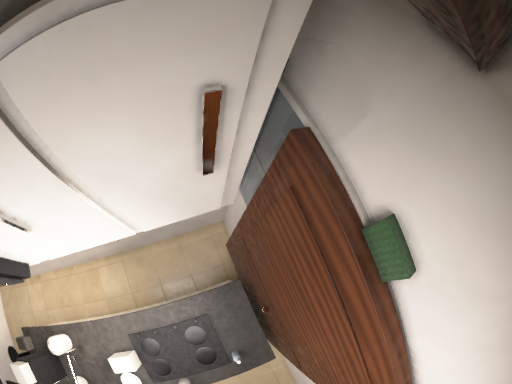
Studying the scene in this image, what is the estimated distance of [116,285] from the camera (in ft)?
6.672

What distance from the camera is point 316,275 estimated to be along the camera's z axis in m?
0.636

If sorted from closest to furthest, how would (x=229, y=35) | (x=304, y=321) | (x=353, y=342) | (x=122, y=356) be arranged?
(x=229, y=35) → (x=353, y=342) → (x=304, y=321) → (x=122, y=356)

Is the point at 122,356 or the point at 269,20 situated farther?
the point at 122,356

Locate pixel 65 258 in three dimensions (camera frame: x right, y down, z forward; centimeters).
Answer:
(-234.6, 81.9, 155.7)

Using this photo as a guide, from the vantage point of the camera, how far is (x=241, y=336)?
57.33 inches

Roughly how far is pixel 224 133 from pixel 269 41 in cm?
21.0

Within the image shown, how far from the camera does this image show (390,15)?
0.234 meters

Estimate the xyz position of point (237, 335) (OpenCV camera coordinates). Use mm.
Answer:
(-165, 1277, 1453)

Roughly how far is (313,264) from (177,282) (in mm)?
2256

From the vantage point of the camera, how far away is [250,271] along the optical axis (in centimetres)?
162.0

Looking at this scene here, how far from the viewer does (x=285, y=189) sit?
0.708 meters

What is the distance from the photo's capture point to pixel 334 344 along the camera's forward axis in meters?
0.611

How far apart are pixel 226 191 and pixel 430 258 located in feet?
2.282

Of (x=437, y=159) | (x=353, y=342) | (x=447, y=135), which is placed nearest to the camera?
(x=447, y=135)

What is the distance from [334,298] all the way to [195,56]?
719 mm

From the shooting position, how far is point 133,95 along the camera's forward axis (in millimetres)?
222

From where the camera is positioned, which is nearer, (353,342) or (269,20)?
(269,20)

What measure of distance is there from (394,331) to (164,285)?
2575 mm

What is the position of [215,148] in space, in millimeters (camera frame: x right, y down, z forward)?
(-87, -93, 414)

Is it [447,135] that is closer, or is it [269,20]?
[269,20]

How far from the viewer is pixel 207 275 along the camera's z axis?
2420 millimetres

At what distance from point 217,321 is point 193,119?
5.646 ft
